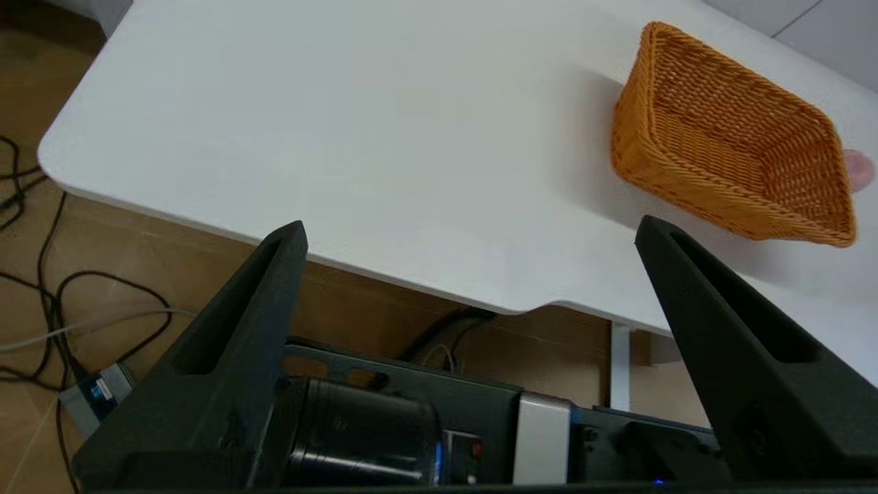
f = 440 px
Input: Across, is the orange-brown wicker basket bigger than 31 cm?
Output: no
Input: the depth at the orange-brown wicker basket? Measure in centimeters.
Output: 57.1 cm or so.
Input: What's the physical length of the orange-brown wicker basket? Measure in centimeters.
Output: Looks like 28.9 cm.
